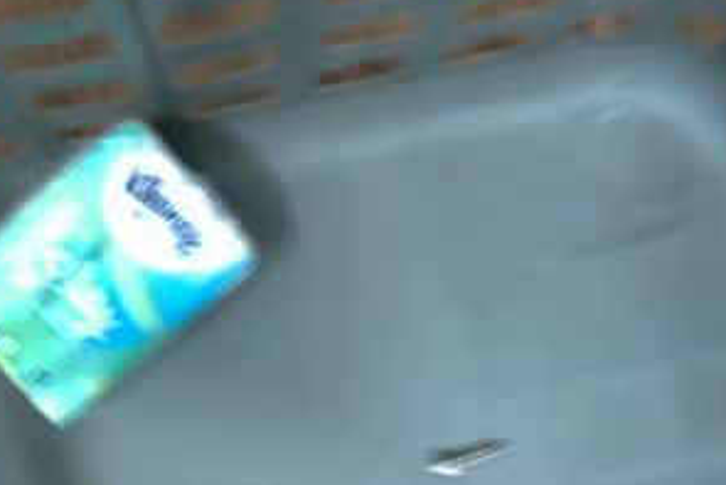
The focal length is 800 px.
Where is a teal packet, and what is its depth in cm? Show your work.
Location: (119, 252)
Opposite edges: (29, 201), (159, 345)
Apparent size = sqrt((159 - 29)**2 + (345 - 201)**2) = 194 px
True size ~ 5.2 cm
Distance from the camera = focal length * true size / apparent size = 800 * 5.2 / 194 = 21.4 cm
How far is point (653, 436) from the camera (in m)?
0.25
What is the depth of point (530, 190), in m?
0.25
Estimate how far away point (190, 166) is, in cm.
23.9
